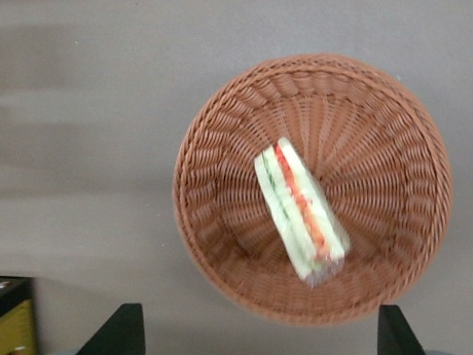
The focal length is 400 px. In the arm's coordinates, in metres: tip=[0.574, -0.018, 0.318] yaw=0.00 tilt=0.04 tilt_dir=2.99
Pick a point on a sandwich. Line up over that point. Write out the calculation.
Sandwich: at (299, 210)
Spot straight below the gripper: (288, 197)
Gap right in the image ≈ 0.011 m
Gap up in the image ≈ -0.010 m
Image right, in the arm's axes = (cos(yaw), sin(yaw)) = (cos(0.00), sin(0.00)) = (1.000, 0.000)
Image up, in the arm's axes = (-sin(yaw), cos(yaw)) = (0.000, 1.000)
Move = gap right × image right + gap up × image up = 0.011 × (1.000, 0.000) + (-0.010) × (0.000, 1.000) = (0.011, -0.010) m
New position = tip + move = (0.574, -0.018) + (0.011, -0.010) = (0.585, -0.028) m
Distance to move = √(0.011² + (-0.010)²) = 0.015 m
Already lined up (within 0.02 m)? 0.015 < 0.02, so yes
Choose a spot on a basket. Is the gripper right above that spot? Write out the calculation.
Basket: at (394, 127)
Spot straight below the gripper: (288, 197)
Gap right in the image ≈ 0.114 m
Gap up in the image ≈ 0.067 m
Image right, in the arm's axes = (cos(yaw), sin(yaw)) = (cos(0.00), sin(0.00)) = (1.000, 0.000)
Image up, in the arm's axes = (-sin(yaw), cos(yaw)) = (0.000, 1.000)
Move = gap right × image right + gap up × image up = 0.114 × (1.000, 0.000) + 0.067 × (0.000, 1.000) = (0.114, 0.067) m
New position = tip + move = (0.574, -0.018) + (0.114, 0.067) = (0.688, 0.049) m
Distance to move = √(0.114² + 0.067²) = 0.132 m
Lined up (within 0.02 m)? 0.132 ≥ 0.02, so no
